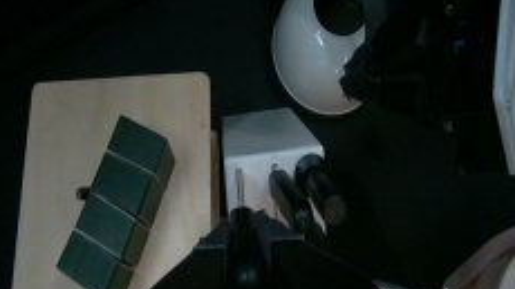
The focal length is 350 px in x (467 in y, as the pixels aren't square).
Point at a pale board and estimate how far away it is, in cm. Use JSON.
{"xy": [57, 135], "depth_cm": 27.4}
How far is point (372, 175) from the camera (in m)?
0.37
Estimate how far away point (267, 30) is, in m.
0.41
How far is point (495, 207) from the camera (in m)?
0.36
